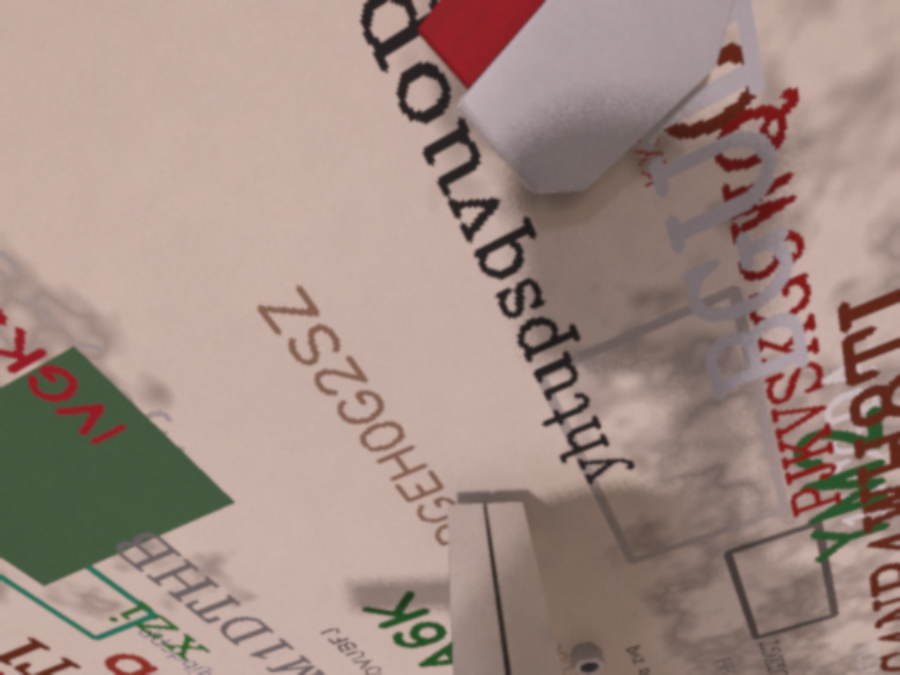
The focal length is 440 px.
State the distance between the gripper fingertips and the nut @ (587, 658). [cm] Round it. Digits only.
7
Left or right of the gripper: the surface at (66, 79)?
left
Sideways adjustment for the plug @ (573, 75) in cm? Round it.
1 right
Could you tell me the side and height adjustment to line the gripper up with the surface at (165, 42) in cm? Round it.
5 left, then 11 up
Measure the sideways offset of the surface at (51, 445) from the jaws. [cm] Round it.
10 left
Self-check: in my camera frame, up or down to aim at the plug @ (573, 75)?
up
